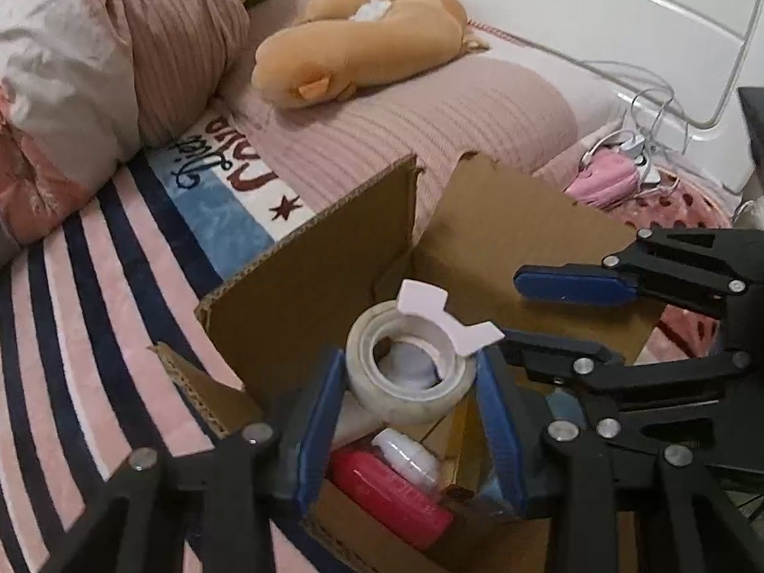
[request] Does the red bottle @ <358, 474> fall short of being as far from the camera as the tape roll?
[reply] no
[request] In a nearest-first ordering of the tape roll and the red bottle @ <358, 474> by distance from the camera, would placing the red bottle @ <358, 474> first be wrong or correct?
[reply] wrong
